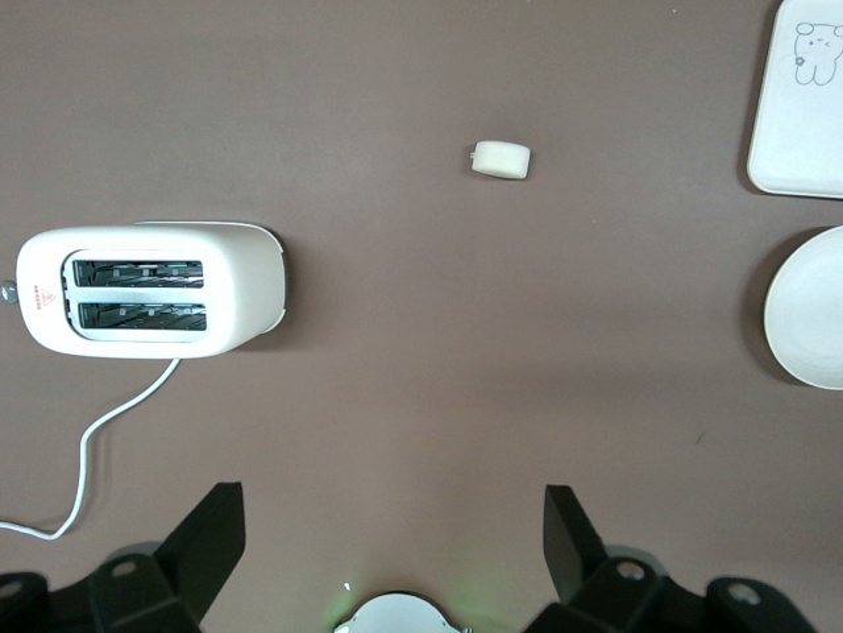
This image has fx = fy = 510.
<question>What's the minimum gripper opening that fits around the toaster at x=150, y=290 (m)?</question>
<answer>It measures about 0.133 m.</answer>
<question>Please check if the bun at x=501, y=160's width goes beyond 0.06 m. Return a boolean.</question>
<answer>false</answer>
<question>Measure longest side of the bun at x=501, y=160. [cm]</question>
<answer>Roughly 6.8 cm.</answer>
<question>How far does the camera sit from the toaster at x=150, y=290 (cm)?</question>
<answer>The depth is 51.0 cm.</answer>
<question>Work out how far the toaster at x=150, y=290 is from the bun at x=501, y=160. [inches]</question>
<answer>Estimated: 15.6 in.</answer>
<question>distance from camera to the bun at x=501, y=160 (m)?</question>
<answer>0.575 m or so.</answer>
